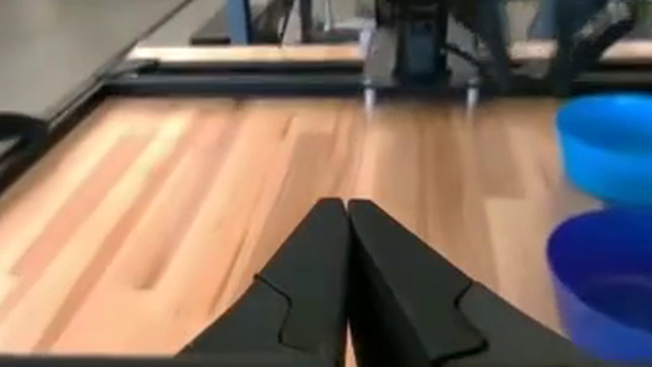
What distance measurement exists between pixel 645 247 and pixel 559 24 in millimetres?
150

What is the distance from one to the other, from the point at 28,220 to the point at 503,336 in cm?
51.8

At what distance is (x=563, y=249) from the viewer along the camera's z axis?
39.5 centimetres

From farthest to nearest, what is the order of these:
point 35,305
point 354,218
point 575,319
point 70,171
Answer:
point 70,171 > point 35,305 > point 575,319 > point 354,218

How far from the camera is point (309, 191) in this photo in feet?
1.748

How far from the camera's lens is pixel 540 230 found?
18.55 inches

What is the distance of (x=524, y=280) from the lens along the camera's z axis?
422mm

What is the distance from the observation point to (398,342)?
0.076m

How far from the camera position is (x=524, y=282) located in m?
0.420

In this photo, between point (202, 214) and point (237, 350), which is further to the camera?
point (202, 214)

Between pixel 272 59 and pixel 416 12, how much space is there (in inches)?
8.47

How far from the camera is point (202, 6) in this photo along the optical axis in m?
4.631

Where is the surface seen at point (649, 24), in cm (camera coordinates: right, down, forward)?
(30.3, -15.0, 59.0)

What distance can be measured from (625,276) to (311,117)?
35.3 centimetres

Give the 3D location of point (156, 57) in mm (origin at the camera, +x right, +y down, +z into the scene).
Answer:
(-225, -167, 812)

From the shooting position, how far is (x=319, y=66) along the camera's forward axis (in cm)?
75.4

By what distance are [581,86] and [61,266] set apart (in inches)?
21.14

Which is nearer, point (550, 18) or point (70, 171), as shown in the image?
point (550, 18)

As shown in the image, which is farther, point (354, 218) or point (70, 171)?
point (70, 171)

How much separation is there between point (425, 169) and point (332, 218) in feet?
1.525

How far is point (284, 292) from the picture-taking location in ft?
0.235

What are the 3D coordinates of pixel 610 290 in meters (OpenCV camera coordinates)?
(0.177, 0.066, 0.406)

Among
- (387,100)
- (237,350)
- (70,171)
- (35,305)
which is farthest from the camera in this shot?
(387,100)
